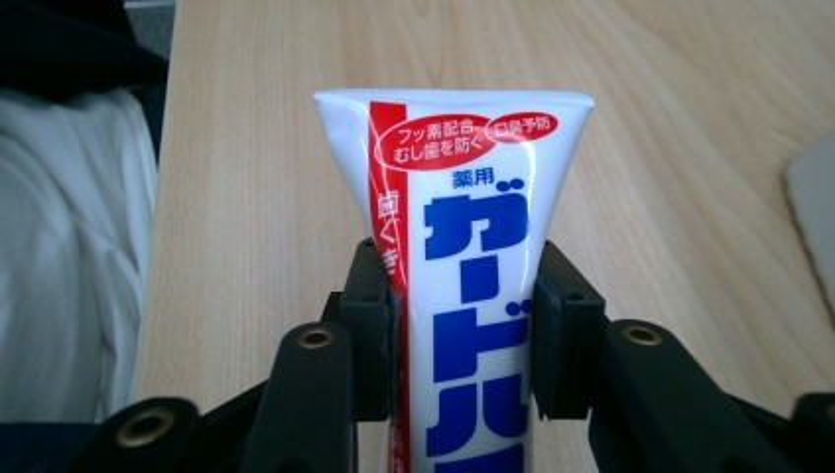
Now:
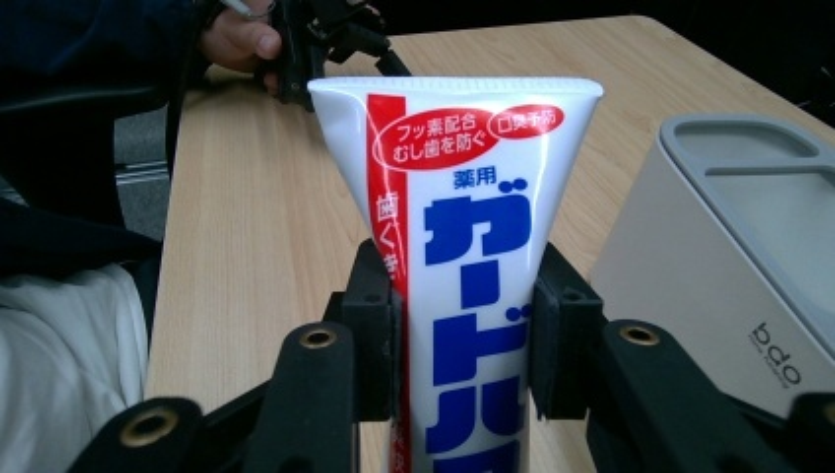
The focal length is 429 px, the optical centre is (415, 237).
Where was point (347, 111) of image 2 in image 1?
moved
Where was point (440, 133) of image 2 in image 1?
moved
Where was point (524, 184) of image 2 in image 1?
moved
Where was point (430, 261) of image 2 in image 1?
moved
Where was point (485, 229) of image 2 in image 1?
moved
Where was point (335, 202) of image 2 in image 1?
[410, 21]
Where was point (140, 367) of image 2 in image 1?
[153, 223]
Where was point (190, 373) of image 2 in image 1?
[206, 245]
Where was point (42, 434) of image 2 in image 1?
[23, 302]
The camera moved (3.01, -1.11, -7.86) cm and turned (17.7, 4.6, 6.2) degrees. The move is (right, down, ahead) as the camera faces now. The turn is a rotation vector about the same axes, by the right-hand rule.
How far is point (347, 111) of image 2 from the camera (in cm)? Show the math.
Same point in image 1: it moved, so can't triangulate
Depth ≈ 7.4 cm
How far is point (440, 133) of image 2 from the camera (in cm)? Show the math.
Same point in image 1: it moved, so can't triangulate
Depth ≈ 7.3 cm
